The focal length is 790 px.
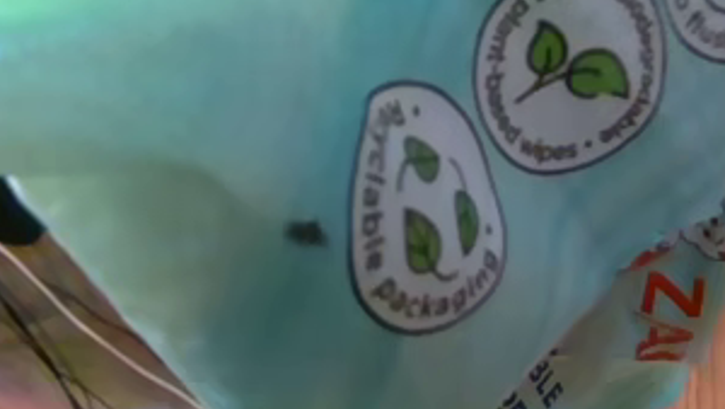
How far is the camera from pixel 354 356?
6.8 cm

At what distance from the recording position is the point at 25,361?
1.644 m

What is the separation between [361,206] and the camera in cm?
7.0

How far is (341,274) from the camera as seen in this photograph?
6.9 centimetres

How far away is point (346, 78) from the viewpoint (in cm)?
7.0

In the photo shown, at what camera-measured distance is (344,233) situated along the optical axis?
0.227ft

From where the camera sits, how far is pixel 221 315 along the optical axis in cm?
6.4

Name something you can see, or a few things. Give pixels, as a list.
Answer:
- packet (329, 88)

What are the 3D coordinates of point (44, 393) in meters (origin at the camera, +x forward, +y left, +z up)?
(1.726, 0.686, -0.405)

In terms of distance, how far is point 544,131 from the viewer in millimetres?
82
